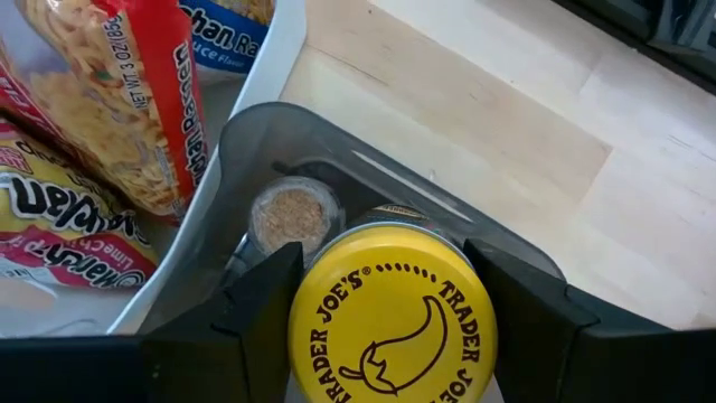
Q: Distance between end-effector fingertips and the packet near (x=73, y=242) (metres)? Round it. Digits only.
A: 0.12
